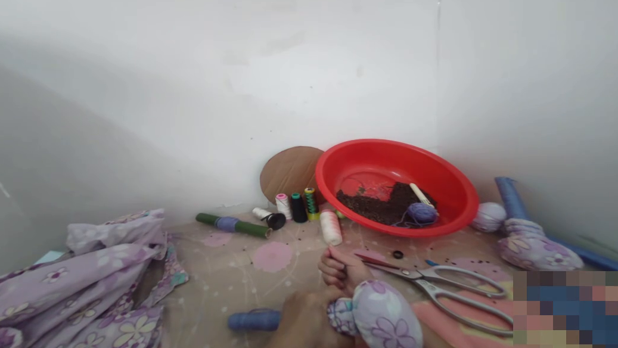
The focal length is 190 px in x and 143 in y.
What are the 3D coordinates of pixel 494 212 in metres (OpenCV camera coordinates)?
(0.416, 0.112, 0.502)

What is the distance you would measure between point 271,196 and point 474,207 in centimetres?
51.1

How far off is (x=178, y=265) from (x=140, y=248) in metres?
0.132

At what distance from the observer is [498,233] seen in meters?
0.526

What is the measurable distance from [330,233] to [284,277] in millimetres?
158

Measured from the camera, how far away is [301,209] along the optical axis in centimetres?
59.3

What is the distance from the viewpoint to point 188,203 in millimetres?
585

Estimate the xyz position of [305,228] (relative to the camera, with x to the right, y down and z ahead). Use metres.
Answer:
(-0.014, 0.207, 0.572)

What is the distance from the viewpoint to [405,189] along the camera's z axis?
0.668 meters

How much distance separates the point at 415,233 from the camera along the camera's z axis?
45.3cm

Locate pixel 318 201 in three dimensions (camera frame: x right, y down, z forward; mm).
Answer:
(29, 120, 646)

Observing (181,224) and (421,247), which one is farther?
(181,224)

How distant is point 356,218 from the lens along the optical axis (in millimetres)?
453

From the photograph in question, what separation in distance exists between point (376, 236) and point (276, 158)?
0.387 metres

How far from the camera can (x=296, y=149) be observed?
0.601 metres

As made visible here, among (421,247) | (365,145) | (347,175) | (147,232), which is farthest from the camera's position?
(347,175)

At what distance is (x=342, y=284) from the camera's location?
1.087ft

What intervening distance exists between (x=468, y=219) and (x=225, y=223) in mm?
610

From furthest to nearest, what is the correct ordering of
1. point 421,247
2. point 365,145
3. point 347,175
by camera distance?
point 347,175
point 365,145
point 421,247

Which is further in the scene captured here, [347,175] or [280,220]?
[347,175]

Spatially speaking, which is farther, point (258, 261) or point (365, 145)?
point (365, 145)

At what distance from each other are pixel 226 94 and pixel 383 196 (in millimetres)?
629

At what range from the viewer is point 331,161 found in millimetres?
576
